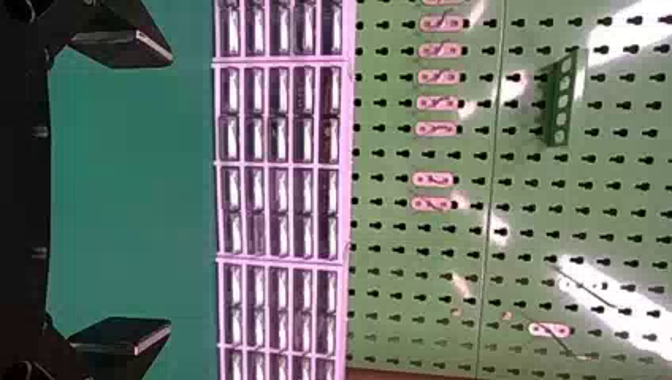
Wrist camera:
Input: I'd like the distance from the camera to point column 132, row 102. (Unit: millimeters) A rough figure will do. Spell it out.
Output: four hundred thirty-seven millimetres
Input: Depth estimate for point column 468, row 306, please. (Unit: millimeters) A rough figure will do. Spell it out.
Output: seven hundred four millimetres
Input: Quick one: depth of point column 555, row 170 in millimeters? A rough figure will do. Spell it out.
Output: six hundred fifty millimetres
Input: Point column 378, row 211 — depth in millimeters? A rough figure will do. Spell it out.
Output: seven hundred five millimetres
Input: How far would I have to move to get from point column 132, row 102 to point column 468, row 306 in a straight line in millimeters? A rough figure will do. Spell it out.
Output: six hundred ninety-four millimetres
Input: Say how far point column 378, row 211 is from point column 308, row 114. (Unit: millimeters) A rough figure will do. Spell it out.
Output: two hundred sixty millimetres
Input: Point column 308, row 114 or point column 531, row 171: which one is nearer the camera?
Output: point column 308, row 114
